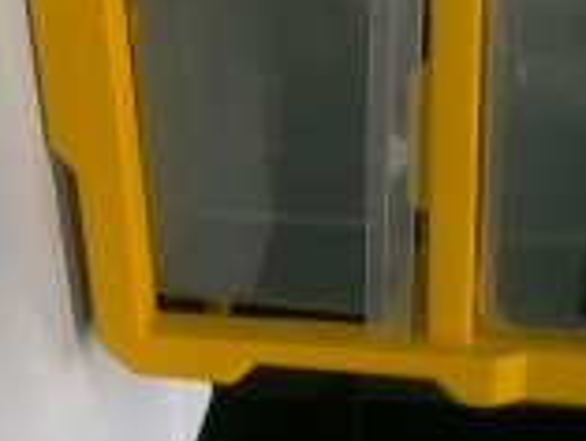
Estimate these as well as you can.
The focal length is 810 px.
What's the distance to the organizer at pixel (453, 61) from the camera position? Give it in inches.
Roughly 8.5 in.

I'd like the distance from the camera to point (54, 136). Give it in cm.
Estimated at 22.7 cm.

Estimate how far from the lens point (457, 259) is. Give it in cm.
The depth is 23.9 cm.

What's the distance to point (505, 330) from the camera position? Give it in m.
It's about 0.250 m away.

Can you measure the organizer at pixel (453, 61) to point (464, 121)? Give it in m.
Estimated: 0.016 m.

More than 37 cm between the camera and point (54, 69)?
no

